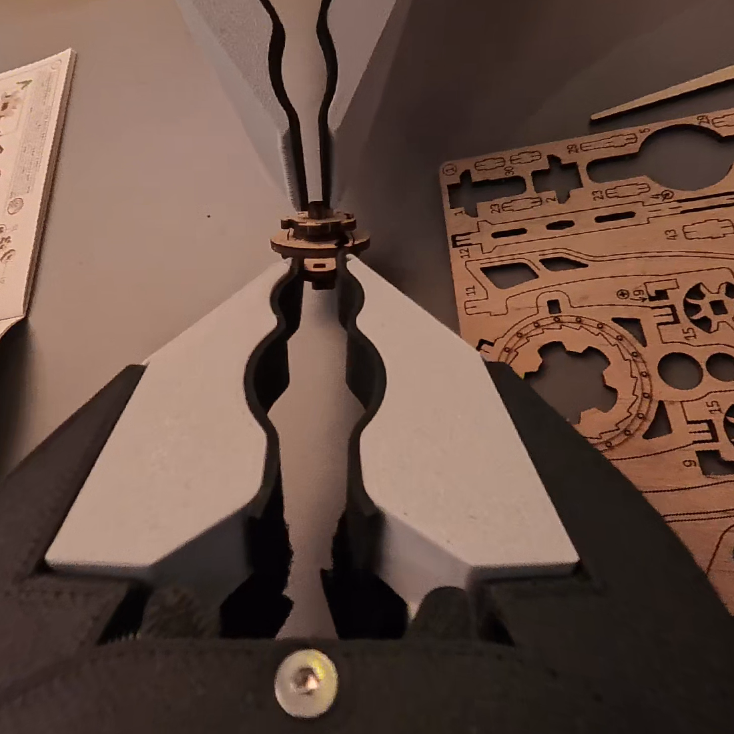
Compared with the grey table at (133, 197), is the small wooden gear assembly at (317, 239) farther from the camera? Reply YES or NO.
NO
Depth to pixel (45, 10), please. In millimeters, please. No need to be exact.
271 millimeters from the camera.
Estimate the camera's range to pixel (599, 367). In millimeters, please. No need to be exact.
The camera is 158 millimeters from pixel (599, 367).
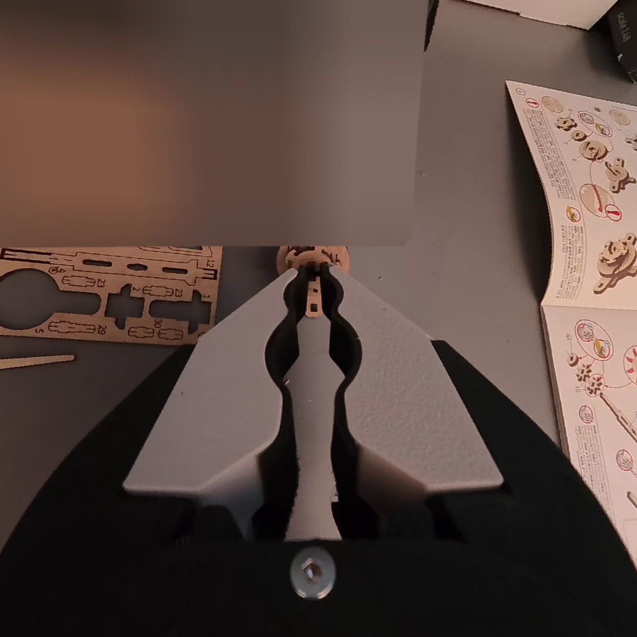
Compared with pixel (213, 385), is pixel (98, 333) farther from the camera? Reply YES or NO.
YES
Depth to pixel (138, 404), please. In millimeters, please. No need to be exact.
80 millimeters from the camera.
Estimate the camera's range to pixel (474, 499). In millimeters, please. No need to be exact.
The camera is 64 millimeters from pixel (474, 499).
